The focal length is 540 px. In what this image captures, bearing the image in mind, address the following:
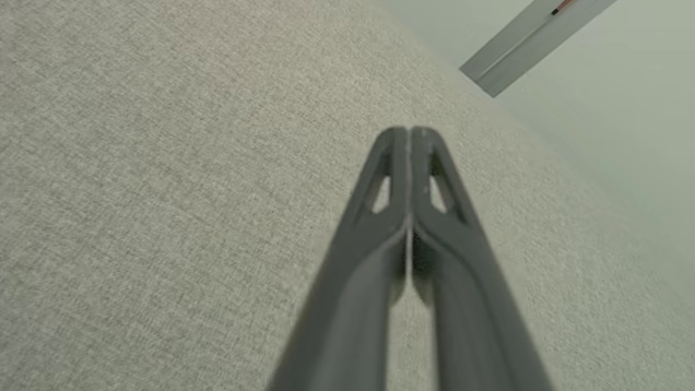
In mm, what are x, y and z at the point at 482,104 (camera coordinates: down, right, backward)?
(-76, 112, -432)

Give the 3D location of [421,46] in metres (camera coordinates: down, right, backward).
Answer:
(-0.122, 0.060, -0.422)

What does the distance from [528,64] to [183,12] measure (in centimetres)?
61.0

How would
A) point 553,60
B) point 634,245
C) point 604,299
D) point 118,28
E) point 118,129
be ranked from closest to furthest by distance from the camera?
point 118,129 < point 118,28 < point 604,299 < point 634,245 < point 553,60

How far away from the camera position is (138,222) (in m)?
0.19

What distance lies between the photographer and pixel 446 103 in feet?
1.26

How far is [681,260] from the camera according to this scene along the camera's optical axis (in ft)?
1.76

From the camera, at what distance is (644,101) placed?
0.76 metres

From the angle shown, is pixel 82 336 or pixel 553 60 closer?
pixel 82 336

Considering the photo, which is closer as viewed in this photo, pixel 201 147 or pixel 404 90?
pixel 201 147

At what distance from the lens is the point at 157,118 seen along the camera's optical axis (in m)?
0.22

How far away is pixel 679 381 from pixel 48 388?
38.3cm

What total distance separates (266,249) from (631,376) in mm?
252

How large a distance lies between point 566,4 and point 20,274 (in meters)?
0.71

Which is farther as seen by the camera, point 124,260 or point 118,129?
point 118,129

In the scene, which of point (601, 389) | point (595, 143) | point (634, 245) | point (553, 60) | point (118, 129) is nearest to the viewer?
point (118, 129)

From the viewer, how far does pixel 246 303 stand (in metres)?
0.20

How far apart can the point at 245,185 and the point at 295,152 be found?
36 millimetres

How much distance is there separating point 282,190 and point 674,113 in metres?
0.75

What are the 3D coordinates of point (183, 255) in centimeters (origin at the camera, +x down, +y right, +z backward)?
(2.0, -5.8, -19.7)

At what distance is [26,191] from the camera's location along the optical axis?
0.580 feet

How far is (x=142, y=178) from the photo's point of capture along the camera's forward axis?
0.20m

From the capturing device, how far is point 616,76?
0.74m
